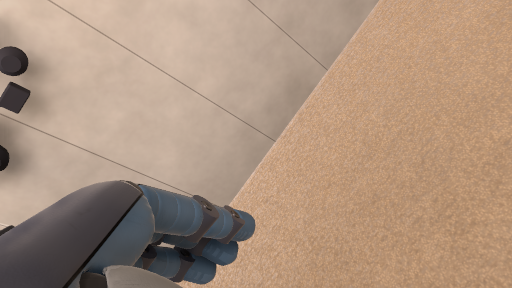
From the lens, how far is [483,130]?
314mm

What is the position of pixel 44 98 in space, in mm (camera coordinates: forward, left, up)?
(980, 533, 115)

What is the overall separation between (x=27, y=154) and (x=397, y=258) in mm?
1005

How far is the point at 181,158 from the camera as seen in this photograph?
4.008 ft

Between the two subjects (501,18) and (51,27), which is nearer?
(501,18)

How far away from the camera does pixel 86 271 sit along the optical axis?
0.081 meters

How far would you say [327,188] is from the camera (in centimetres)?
40.4

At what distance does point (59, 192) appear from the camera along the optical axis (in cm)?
110.3

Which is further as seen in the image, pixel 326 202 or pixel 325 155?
pixel 325 155

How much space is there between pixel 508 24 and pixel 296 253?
28.6cm

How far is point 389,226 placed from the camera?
33.7 cm

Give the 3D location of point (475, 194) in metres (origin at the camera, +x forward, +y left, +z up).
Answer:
(0.298, -0.168, -0.039)

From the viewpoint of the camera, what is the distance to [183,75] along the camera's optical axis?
1107 mm

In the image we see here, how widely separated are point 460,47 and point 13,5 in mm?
919

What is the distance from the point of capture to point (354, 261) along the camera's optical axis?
13.66 inches

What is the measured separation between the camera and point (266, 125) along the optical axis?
1304mm

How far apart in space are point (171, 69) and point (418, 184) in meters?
0.873

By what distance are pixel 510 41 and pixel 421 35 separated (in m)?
0.088

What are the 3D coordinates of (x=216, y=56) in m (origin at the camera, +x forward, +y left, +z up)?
(1.123, 0.114, 0.253)

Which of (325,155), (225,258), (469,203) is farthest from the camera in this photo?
(325,155)

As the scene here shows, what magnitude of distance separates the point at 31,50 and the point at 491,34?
0.948 meters

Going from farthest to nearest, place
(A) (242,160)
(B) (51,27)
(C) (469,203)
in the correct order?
1. (A) (242,160)
2. (B) (51,27)
3. (C) (469,203)

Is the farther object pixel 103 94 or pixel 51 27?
pixel 103 94
